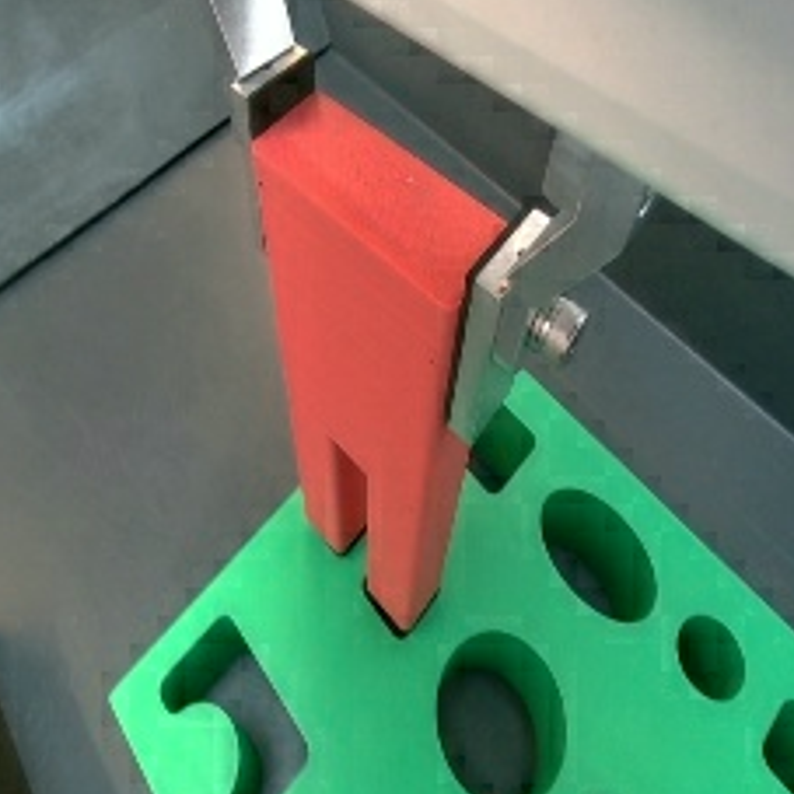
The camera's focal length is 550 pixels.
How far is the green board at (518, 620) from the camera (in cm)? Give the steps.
Physical span ~ 26.0 cm
Edge pixels: (180, 620), (781, 620)
Span in the image = 781 - 180 = 601 px
Depth = focal length * physical span / span in the image = 550 * 26.0 / 601 = 23.8 cm
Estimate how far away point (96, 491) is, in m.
0.329
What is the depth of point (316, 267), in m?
0.134
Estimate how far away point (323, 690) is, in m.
0.227
